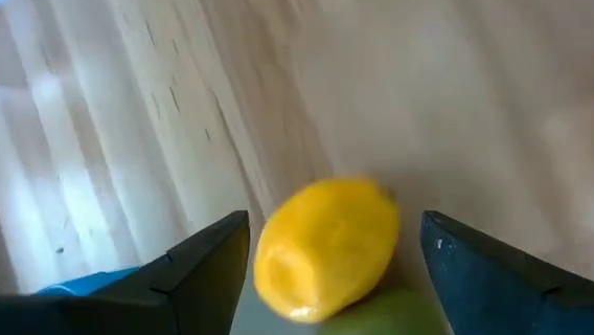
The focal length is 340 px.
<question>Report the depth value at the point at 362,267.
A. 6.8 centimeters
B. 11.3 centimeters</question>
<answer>B.</answer>
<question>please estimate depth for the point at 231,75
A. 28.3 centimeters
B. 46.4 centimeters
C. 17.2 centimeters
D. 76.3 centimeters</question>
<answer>C.</answer>
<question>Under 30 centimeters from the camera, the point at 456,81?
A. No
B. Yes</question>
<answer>B.</answer>
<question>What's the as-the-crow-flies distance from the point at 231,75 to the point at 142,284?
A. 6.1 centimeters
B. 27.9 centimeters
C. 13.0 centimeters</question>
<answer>C.</answer>
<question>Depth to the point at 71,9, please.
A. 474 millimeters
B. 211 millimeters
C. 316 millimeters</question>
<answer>B.</answer>
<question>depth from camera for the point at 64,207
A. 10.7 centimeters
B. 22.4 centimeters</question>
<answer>B.</answer>
